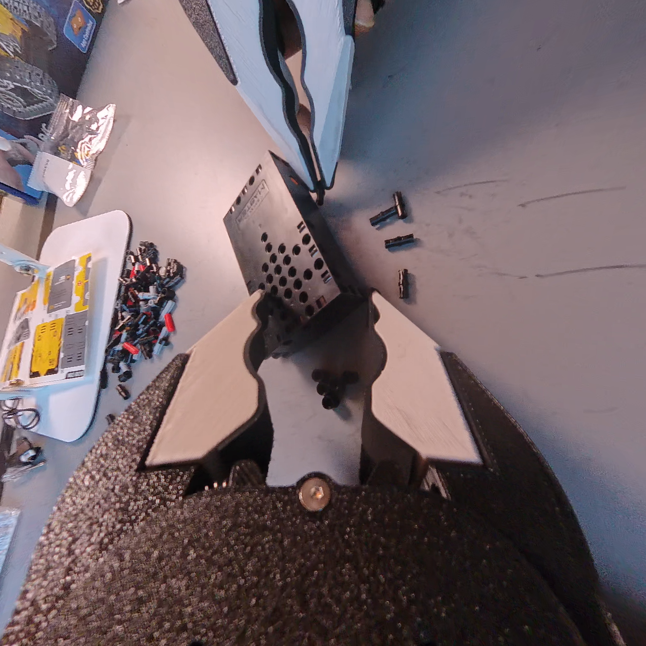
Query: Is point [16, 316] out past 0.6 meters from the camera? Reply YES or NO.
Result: NO
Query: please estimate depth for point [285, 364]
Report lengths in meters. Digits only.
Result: 0.172
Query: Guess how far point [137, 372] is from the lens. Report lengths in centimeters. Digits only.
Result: 22.8
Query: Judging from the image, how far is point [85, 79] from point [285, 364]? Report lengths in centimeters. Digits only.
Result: 53.3
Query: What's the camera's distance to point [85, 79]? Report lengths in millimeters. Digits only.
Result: 386
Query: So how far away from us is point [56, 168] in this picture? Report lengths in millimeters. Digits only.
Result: 318
